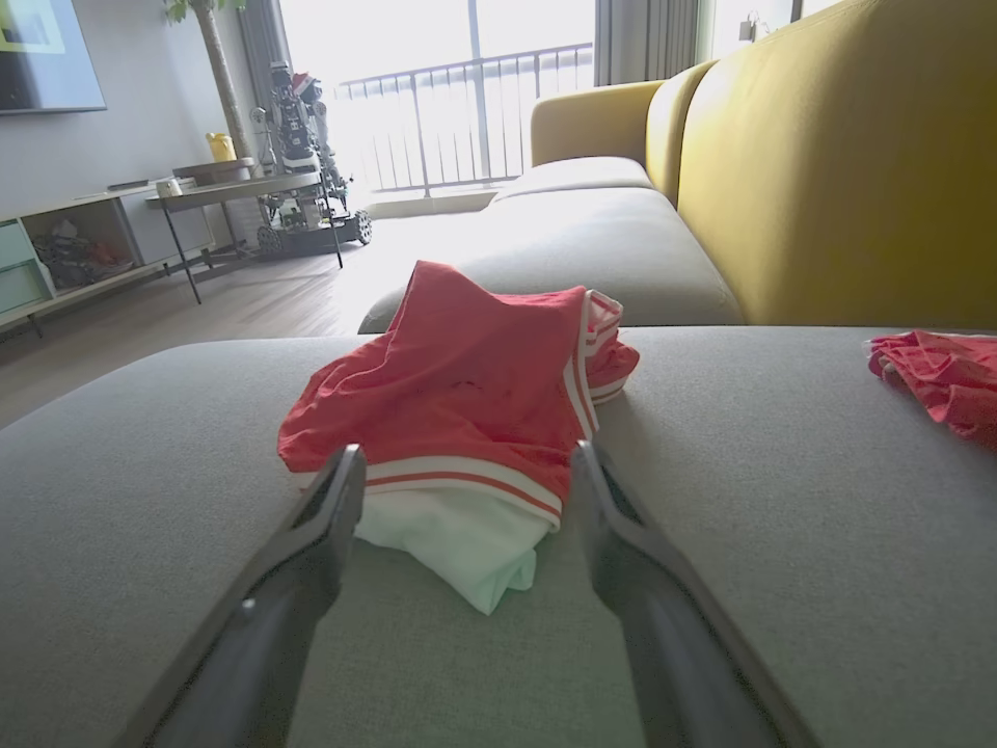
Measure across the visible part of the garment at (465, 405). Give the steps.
Actual size ≈ 15.8 cm
Edge pixels: (381, 545), (533, 295)
Size in the image = sqrt((533 - 381)^2 + (545 - 295)^2) = 293 px
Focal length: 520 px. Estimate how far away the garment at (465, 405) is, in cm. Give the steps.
Distance from the camera = focal length * actual size / size in the image = 520 * 15.8 / 293 = 28.0 cm
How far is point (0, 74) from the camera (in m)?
2.10
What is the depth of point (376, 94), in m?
3.69
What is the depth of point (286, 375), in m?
0.50
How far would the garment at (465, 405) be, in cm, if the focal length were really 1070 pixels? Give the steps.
Distance from the camera = focal length * actual size / size in the image = 1070 * 15.8 / 293 = 57.7 cm
